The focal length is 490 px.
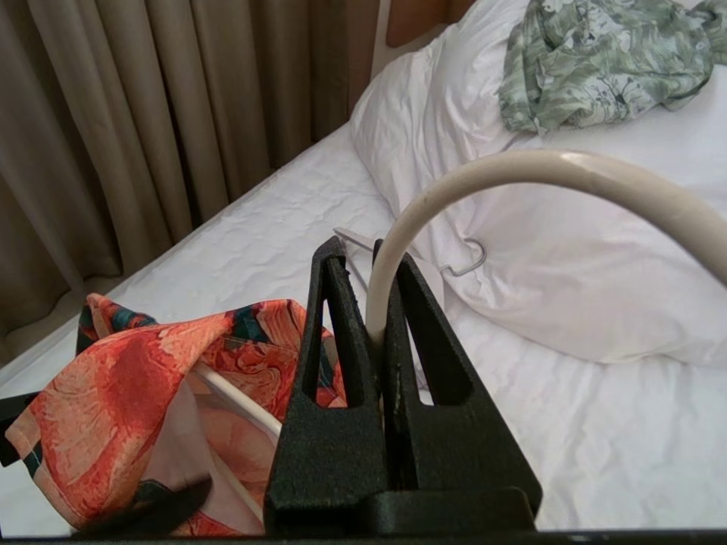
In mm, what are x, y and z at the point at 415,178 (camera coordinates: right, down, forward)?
(107, -202, 1052)

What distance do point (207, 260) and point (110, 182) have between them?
0.677 metres

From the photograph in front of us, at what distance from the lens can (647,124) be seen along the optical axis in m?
0.806

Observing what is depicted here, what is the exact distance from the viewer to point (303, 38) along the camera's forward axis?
1.800 metres

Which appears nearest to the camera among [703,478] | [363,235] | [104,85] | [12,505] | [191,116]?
[12,505]

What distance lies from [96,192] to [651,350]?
161.9 cm

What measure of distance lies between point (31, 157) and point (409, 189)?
1.137 metres

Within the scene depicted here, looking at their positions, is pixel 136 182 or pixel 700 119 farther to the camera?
pixel 136 182

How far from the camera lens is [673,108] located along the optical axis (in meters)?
0.798

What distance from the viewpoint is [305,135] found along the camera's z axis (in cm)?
204.0

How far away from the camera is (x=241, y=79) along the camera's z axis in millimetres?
1682

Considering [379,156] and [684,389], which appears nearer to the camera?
[684,389]

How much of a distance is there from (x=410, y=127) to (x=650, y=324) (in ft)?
1.991

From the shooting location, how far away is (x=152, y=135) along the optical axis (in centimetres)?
149.0

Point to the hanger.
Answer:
(598, 186)

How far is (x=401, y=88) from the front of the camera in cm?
113.7

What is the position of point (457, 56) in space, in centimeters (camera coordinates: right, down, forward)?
(17.7, -41.6, 94.8)

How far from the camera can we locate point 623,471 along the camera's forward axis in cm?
75.1

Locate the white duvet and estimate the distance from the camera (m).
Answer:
(522, 249), 0.886 m
